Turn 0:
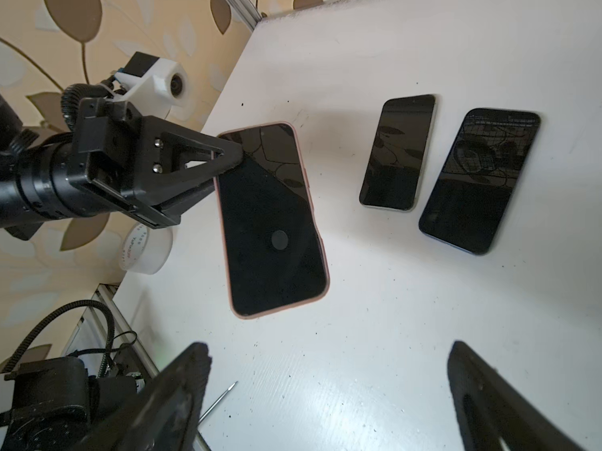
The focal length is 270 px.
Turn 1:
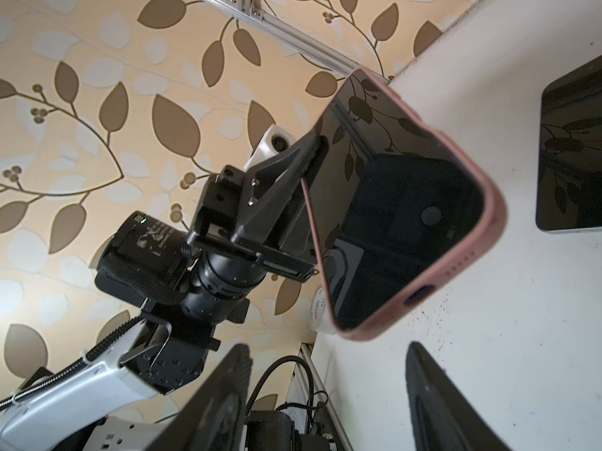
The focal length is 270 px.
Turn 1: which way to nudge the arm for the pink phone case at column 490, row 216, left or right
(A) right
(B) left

A

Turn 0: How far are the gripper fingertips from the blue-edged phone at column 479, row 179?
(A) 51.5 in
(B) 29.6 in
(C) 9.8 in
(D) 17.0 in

C

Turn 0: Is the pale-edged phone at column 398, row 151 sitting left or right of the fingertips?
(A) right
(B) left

A

